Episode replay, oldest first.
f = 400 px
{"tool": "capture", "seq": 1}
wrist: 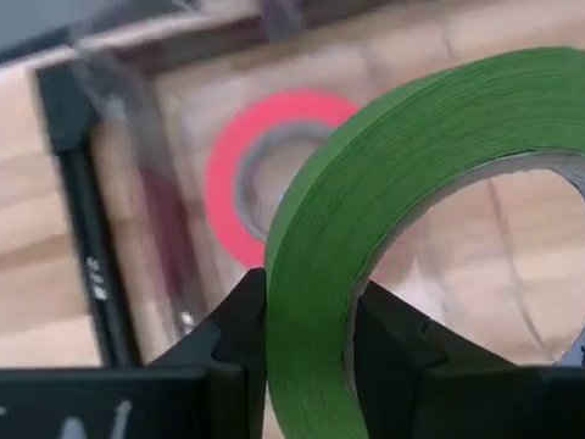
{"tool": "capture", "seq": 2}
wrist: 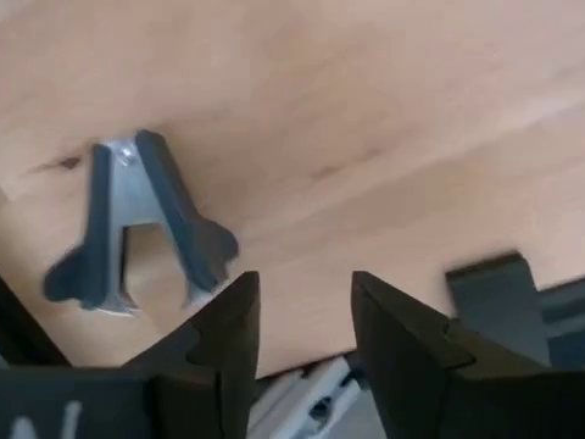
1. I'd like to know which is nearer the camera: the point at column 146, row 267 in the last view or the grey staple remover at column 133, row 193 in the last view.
The grey staple remover at column 133, row 193 in the last view is nearer.
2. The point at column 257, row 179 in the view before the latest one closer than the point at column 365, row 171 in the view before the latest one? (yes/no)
No.
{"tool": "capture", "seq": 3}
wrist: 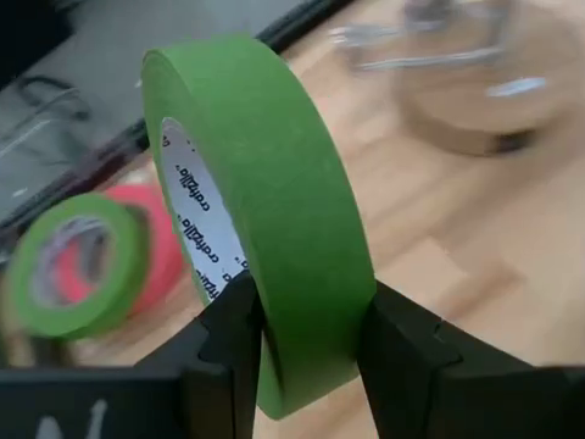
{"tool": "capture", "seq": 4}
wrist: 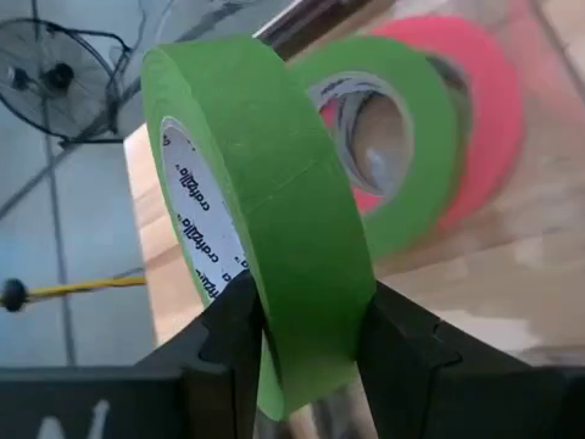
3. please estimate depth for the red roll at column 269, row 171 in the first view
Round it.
Estimated at 27 cm.
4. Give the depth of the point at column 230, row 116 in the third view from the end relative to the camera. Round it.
Around 13 cm.
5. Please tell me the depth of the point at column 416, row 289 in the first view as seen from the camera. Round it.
Around 27 cm.
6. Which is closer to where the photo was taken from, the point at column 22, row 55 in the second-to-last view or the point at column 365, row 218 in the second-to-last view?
The point at column 365, row 218 in the second-to-last view, by the look of it.
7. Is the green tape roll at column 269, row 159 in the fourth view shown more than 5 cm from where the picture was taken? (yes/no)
Yes.
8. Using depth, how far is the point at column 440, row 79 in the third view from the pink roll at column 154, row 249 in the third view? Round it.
Best guess: 28 cm.
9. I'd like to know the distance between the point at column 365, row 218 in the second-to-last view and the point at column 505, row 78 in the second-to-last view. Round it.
About 16 cm apart.
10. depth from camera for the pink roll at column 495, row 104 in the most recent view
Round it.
The camera is 20 cm from the pink roll at column 495, row 104 in the most recent view.
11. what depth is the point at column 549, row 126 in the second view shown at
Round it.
Somewhere near 13 cm.
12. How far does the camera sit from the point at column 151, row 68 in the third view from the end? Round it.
13 cm.
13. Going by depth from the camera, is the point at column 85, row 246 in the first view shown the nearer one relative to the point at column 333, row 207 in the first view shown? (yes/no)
No.
